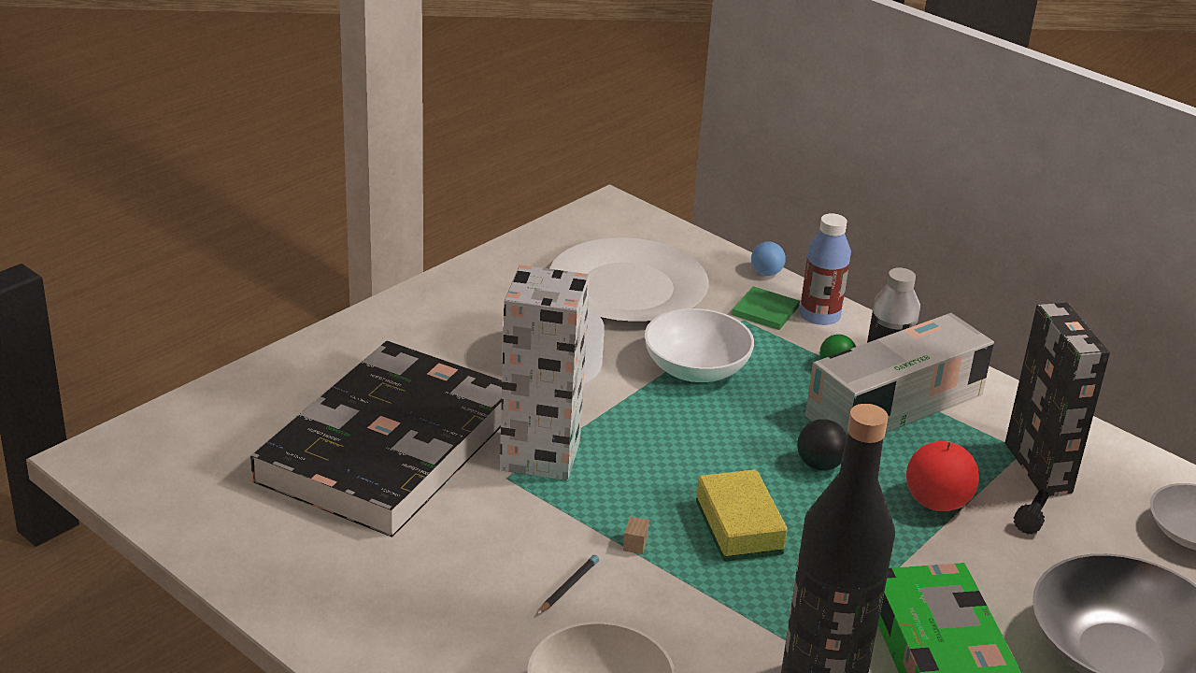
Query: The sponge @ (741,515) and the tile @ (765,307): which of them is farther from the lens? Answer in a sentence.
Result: Checking the sponge @ (741,515) against the tile @ (765,307), the farther from the camera turns out to be the tile.
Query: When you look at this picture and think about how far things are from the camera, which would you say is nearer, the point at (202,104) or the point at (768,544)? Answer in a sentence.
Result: Between the point at (202,104) and the point at (768,544), the one that comes first in depth is the point at (768,544).
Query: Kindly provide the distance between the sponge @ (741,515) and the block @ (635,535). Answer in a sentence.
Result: A string stretched from the sponge @ (741,515) to the block @ (635,535) would measure 0.11 m.
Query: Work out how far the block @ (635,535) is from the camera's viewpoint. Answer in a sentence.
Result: Seen from the camera, the block @ (635,535) lies at a depth of 1.63 m.
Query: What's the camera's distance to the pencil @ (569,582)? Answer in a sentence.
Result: The distance between the lens and the pencil @ (569,582) is 1.59 m.
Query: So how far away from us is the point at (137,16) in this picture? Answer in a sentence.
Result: The point at (137,16) appears at a camera distance of 4.72 m.
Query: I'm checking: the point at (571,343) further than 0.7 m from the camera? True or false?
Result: True
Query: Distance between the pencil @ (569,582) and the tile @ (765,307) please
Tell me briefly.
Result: From the pencil @ (569,582) to the tile @ (765,307) it is 0.56 m.
